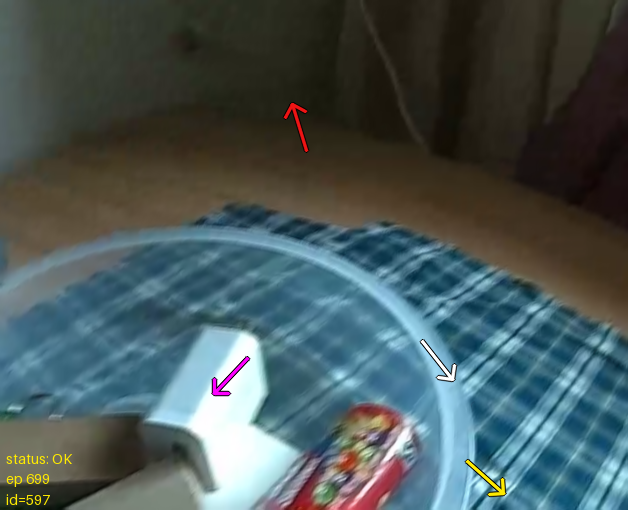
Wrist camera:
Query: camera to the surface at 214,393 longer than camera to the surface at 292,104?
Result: no
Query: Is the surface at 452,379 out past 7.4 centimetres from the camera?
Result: yes
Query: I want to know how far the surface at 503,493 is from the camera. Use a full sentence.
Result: The estimated depth of the surface at 503,493 from the camera is 16.7 centimetres.
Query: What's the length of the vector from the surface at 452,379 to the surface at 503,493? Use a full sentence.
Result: The surface at 452,379 and the surface at 503,493 are 4.6 centimetres apart.
